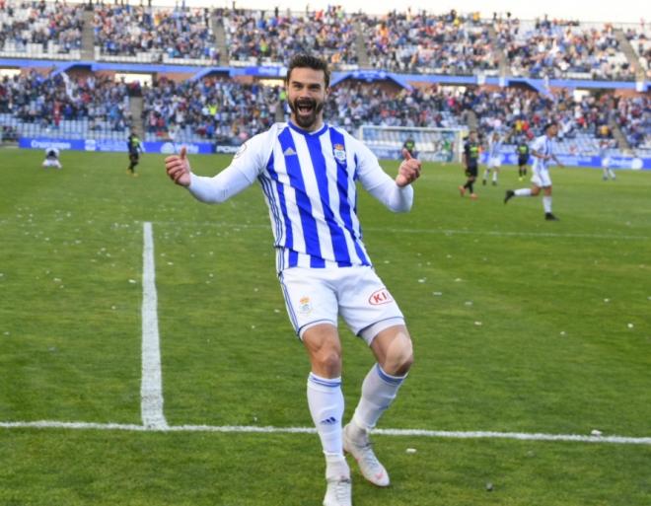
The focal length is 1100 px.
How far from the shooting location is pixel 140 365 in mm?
8781

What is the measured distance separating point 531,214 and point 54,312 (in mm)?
16759

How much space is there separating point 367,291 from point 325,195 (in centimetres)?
59

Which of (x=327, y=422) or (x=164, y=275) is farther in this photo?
(x=164, y=275)

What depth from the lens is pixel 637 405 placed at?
809 centimetres

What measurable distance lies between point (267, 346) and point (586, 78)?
231 feet

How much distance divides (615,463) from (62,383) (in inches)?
156

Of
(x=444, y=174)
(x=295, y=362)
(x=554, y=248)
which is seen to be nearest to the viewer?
(x=295, y=362)

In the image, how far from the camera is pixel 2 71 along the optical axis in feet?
241

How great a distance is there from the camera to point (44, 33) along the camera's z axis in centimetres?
7369

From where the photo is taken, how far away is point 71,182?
3153cm

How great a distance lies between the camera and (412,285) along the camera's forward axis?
13977 mm

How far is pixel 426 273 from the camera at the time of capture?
1516 cm

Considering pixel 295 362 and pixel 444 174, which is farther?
pixel 444 174

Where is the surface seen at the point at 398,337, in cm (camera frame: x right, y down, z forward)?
(40, 46, 598)

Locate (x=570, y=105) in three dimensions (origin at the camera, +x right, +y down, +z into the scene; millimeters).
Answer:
(16472, -9943, 74250)

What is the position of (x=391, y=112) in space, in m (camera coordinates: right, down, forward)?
(4.20, -8.98, 70.81)

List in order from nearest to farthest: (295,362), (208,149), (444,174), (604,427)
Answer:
(604,427)
(295,362)
(444,174)
(208,149)

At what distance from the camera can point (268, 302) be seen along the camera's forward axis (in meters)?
12.4

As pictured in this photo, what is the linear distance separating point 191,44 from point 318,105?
71346mm

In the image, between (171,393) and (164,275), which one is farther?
(164,275)

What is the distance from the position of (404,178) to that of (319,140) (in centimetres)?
54

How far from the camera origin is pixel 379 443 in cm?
689
